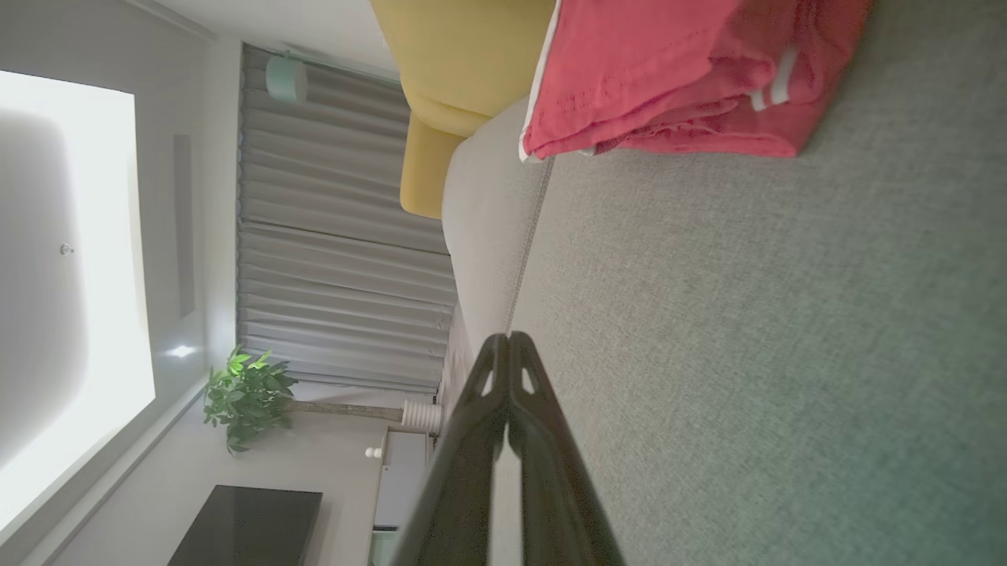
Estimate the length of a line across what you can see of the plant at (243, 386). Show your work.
Real size ~ 66.5 cm
Endpoints: (228, 358), (266, 429)
Apparent size = sqrt((266 - 228)**2 + (429 - 358)**2) = 81 px
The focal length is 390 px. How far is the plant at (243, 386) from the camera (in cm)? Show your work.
Distance = focal length * real size / apparent size = 390 * 66.5 / 81 = 320.2 cm
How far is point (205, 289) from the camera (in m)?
3.425
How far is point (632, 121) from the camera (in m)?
0.152
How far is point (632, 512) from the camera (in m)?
0.178
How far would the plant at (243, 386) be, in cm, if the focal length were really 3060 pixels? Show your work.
Distance = focal length * real size / apparent size = 3060 * 66.5 / 81 = 2512.2 cm
